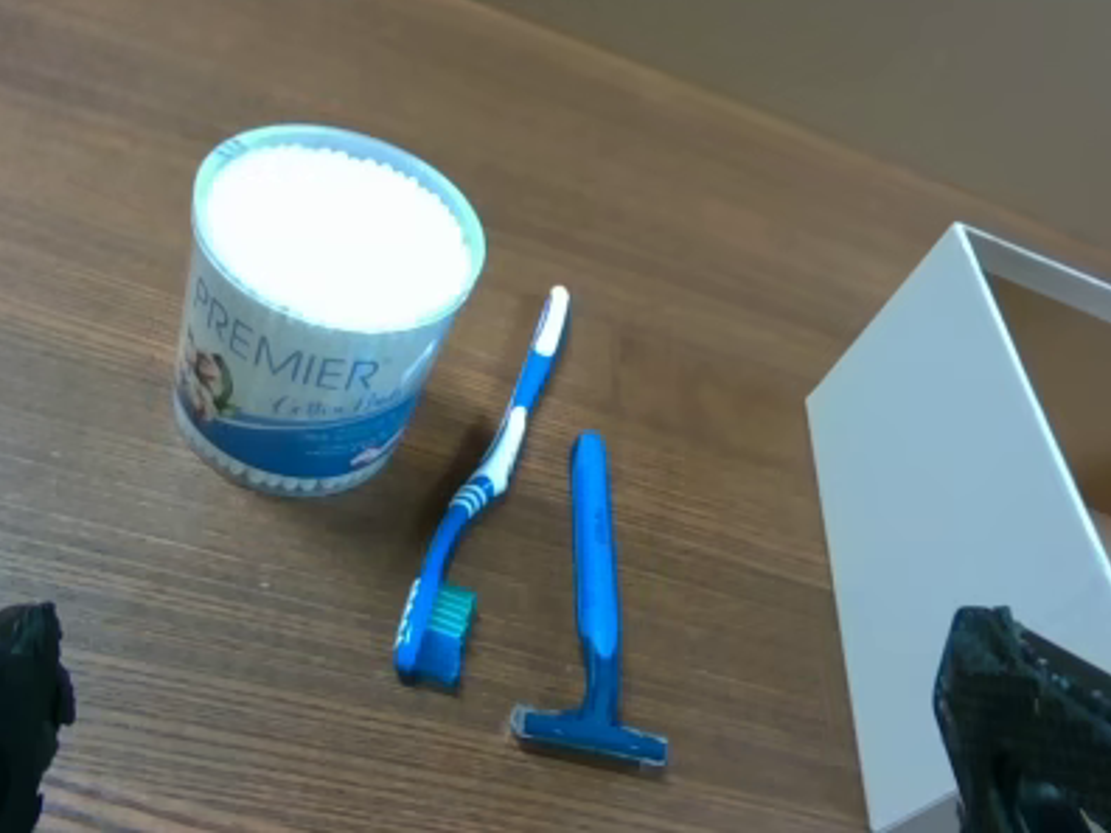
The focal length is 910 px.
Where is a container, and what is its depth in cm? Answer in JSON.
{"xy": [295, 385], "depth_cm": 23.8}
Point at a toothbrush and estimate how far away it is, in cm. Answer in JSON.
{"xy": [439, 604], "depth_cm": 25.4}
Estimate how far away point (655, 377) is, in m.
0.374
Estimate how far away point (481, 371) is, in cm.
34.1
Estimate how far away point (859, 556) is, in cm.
32.1
